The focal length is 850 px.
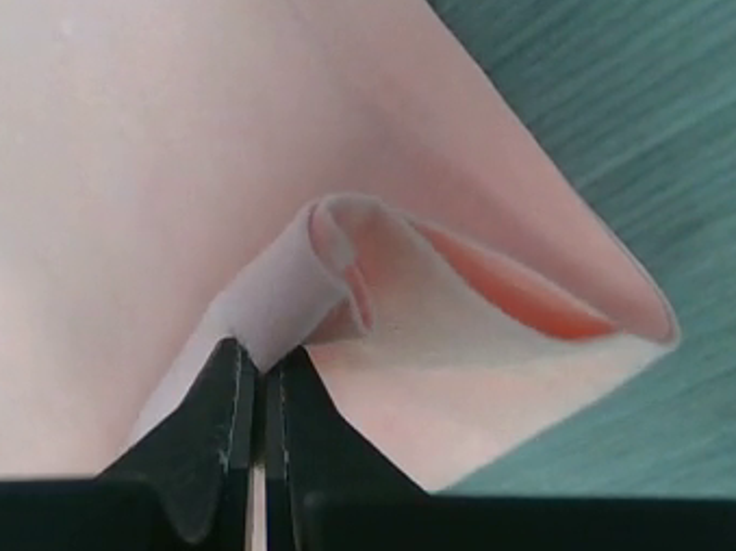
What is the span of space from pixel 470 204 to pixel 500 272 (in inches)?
0.65

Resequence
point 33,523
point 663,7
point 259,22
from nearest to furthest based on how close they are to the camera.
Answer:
point 33,523, point 663,7, point 259,22

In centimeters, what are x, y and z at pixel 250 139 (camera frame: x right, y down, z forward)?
(-2.8, -3.3, 20.2)

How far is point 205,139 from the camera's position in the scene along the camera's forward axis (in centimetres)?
20.5

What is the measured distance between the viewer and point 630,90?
0.586 ft

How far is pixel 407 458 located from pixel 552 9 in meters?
0.111

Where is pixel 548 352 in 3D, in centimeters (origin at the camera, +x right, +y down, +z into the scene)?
(4.0, 1.7, 19.5)

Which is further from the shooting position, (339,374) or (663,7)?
(339,374)

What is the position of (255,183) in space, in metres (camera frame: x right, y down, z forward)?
(-0.028, -0.023, 0.206)

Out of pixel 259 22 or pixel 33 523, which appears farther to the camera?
pixel 259 22

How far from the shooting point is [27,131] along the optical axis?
217mm

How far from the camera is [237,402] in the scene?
0.364 ft

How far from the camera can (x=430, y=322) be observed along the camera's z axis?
0.192 metres

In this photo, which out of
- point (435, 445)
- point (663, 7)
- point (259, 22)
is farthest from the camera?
point (435, 445)

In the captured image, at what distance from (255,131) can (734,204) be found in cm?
10.5

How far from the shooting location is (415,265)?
18.5cm

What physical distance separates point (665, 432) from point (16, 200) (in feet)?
0.575

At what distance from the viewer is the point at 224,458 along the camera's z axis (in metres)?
0.091

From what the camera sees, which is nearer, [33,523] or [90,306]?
[33,523]

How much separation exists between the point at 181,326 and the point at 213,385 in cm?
11.1

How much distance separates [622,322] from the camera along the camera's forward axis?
0.626ft

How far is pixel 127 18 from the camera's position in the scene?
0.655ft
